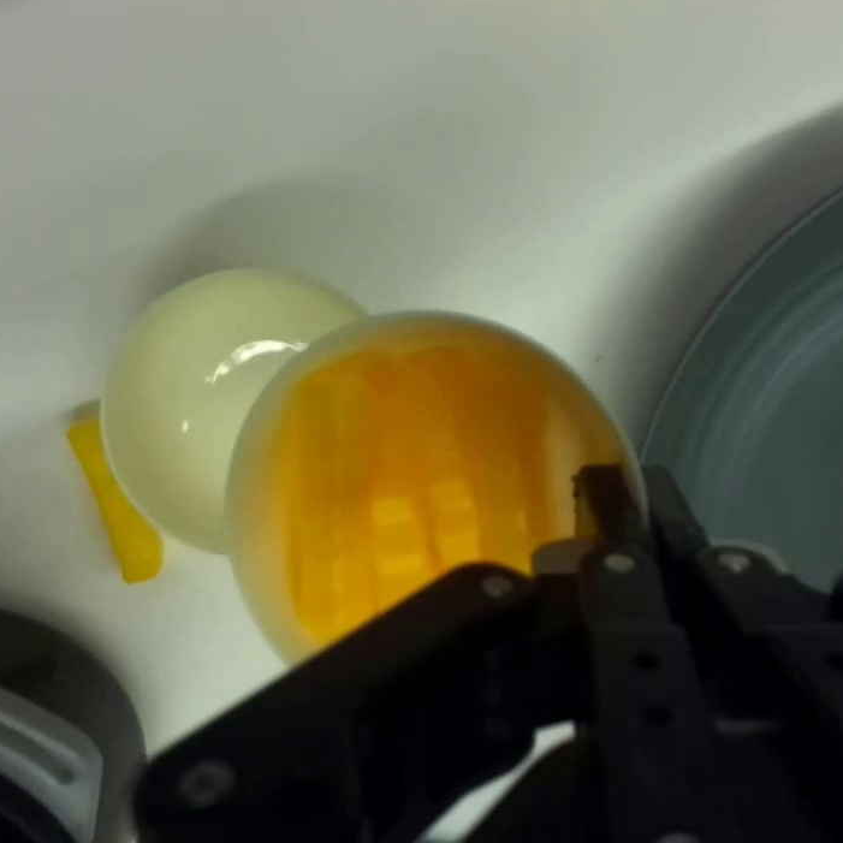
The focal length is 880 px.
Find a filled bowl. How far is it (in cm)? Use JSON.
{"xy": [580, 417], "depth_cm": 17.0}
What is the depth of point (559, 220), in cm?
27.1
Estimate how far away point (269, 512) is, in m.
0.175
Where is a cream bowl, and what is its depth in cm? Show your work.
Location: (171, 399)
Edge pixels: (138, 510), (273, 272)
Size in the image = √((273 - 138)² + (510 - 272)²) = 274 px
Actual size ≈ 7.5 cm
Distance from the camera = focal length · actual size / size in the image = 880 · 7.5 / 274 = 24.1 cm
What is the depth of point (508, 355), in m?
0.173
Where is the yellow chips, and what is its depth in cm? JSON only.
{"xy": [420, 484], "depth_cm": 17.1}
